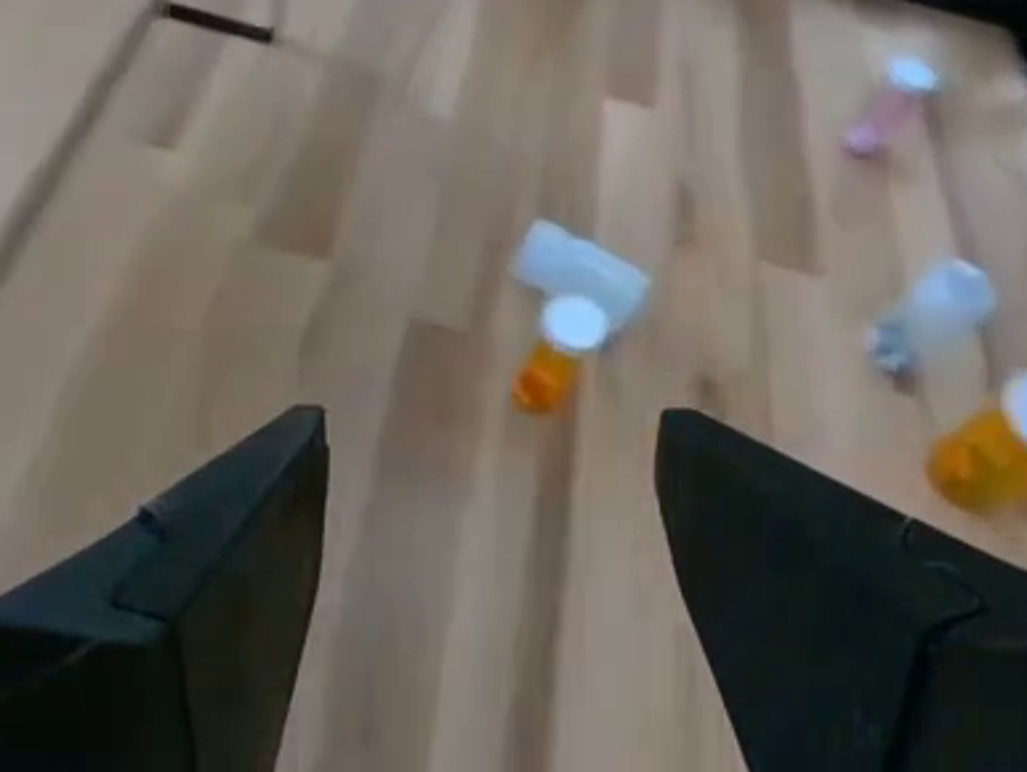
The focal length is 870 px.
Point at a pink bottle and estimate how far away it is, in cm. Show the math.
Pixel: (913, 81)
Edge pixels: (859, 155), (921, 62)
Span in pixels = sqrt((921 - 859)^2 + (155 - 62)^2) = 112 px
True span ≈ 6.4 cm
Distance from the camera = focal length * true span / span in pixels = 870 * 6.4 / 112 = 49.7 cm
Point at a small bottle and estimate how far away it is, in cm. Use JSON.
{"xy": [570, 323], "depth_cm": 34.9}
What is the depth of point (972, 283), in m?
0.404
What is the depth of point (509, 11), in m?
0.559
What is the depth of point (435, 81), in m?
0.508
